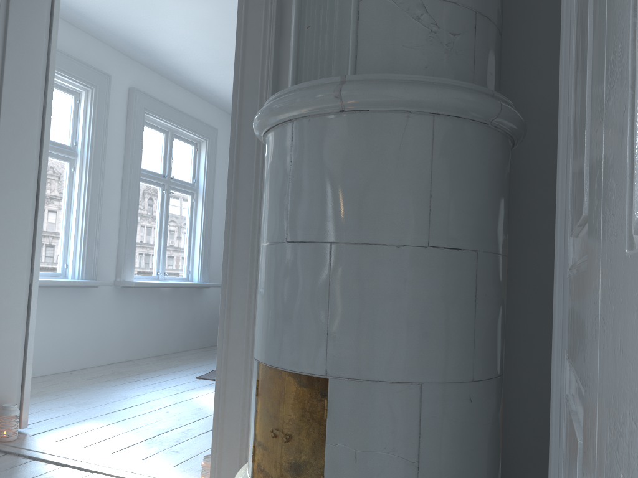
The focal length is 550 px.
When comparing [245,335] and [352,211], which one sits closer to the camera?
[352,211]

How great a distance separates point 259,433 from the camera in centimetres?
145

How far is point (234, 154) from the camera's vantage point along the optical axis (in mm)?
2097

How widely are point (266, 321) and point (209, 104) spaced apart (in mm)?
5345

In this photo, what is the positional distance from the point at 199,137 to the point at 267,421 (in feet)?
16.8

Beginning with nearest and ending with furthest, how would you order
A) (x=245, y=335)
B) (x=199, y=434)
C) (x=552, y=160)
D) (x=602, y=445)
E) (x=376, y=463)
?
(x=602, y=445), (x=376, y=463), (x=552, y=160), (x=245, y=335), (x=199, y=434)

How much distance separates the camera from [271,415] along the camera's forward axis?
1400 mm

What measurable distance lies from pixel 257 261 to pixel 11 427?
1597mm

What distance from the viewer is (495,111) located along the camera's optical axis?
133cm

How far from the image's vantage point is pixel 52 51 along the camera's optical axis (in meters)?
2.91

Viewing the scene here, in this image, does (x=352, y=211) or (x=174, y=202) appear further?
(x=174, y=202)

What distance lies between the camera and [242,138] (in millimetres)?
2091

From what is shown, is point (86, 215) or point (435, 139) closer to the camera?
point (435, 139)

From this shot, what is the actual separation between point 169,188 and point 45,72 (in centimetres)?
287

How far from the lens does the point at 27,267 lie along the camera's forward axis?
2.82 meters

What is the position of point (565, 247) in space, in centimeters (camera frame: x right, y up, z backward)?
(43, 0, -95)

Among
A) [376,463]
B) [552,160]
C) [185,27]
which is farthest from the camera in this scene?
[185,27]

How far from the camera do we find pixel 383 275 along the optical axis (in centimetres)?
127

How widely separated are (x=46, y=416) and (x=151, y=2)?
9.57ft

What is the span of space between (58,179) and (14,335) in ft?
6.84

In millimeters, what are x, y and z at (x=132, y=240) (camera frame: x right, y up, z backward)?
(-1724, 79, -5103)

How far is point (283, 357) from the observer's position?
4.49 ft

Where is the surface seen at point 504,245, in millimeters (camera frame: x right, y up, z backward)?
(488, 9, -1449)
